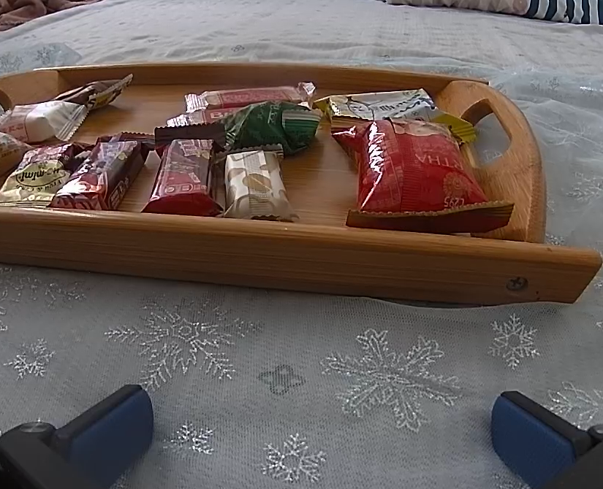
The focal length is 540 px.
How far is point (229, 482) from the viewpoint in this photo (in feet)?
0.412

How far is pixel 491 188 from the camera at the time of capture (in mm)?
232

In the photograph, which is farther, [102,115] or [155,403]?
[102,115]

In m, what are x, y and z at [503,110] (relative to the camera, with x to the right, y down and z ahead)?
(0.110, -0.075, 0.279)

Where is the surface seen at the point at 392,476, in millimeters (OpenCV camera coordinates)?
(23, 58, 127)

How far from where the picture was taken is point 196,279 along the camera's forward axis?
0.647ft

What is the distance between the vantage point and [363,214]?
0.195m

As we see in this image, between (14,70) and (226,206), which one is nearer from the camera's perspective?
(226,206)

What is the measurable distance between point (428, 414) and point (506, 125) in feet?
0.577

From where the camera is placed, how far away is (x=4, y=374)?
0.510ft

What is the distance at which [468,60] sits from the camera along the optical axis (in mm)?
544

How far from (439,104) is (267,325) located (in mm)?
251

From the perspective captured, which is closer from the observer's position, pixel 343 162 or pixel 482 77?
pixel 343 162

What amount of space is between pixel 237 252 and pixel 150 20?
768mm

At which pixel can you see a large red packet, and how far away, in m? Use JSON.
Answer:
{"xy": [414, 166], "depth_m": 0.204}

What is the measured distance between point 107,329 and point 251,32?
0.578 metres

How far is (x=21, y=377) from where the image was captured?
6.12 inches

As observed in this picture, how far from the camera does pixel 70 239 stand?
19.6 cm

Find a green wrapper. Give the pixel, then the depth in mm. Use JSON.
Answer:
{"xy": [275, 125], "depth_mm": 274}
